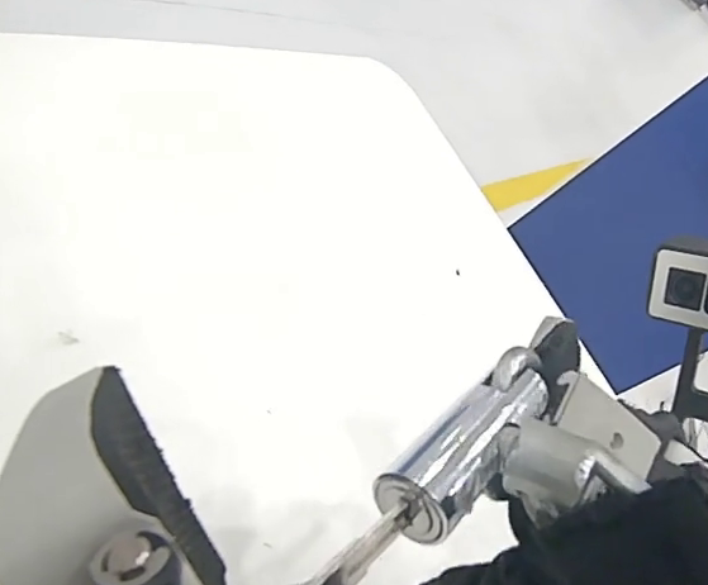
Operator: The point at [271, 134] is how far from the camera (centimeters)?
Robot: 50.4 cm
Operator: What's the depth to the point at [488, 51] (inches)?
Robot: 107.1 in
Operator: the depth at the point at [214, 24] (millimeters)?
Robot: 1613 mm
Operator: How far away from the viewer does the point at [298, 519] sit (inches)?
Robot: 13.2 in
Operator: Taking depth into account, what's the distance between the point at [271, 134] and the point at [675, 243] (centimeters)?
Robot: 33.8 cm
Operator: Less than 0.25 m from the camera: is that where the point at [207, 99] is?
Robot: no
